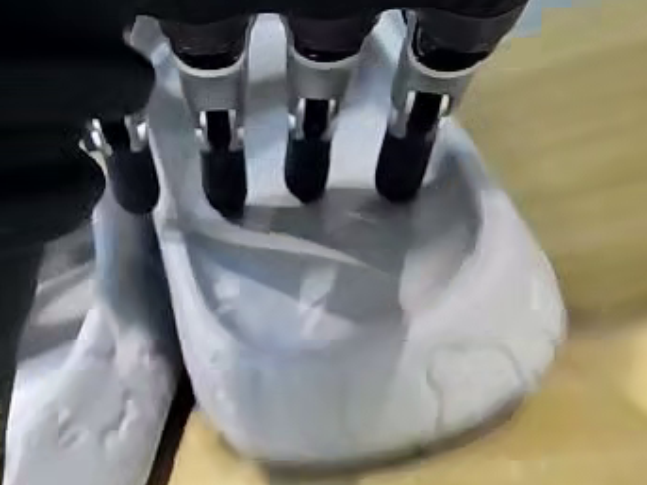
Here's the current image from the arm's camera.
pixel (619, 434) z-depth ... 11.7 centimetres
pixel (491, 406) depth ... 12.6 centimetres
farther target (pixel (229, 36), pixel (395, 212)) ... pixel (395, 212)
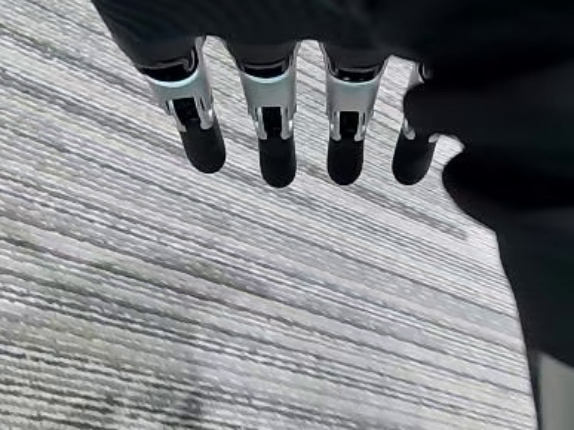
pixel (18, 334) z-depth ... 22.1 centimetres
pixel (327, 196) depth ... 34.9 centimetres
farther target (pixel (494, 156), pixel (3, 202)) ... pixel (3, 202)
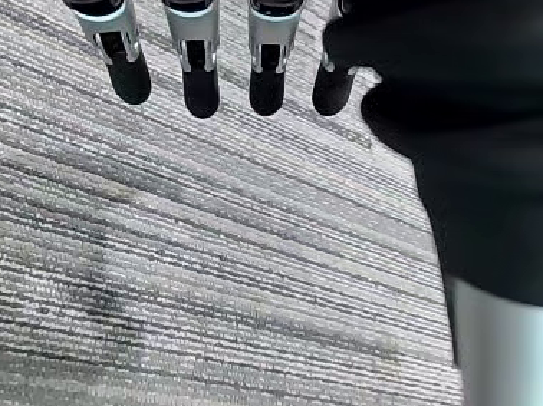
pixel (398, 134) z-depth ... 6.7 centimetres
pixel (359, 365) depth ... 34.3 centimetres
farther target (pixel (45, 225), pixel (272, 339)) ... pixel (272, 339)
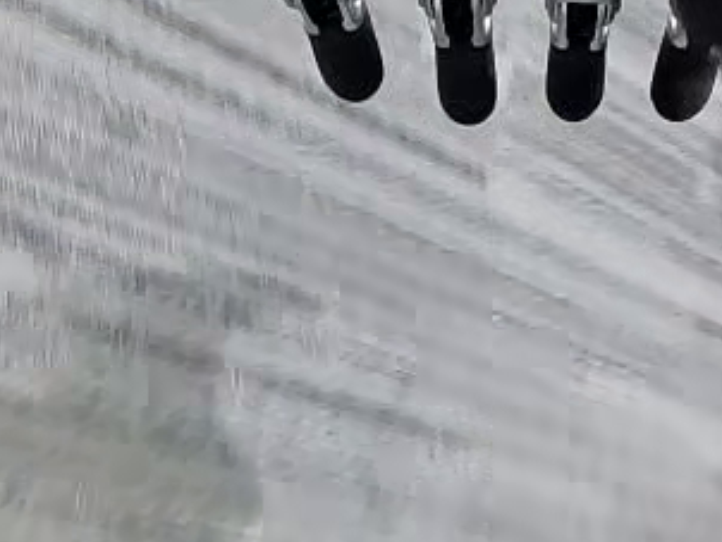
pixel (704, 244) z-depth ... 57.9 centimetres
pixel (371, 154) depth ... 48.0 centimetres
farther target (pixel (75, 438), pixel (453, 237)) ... pixel (453, 237)
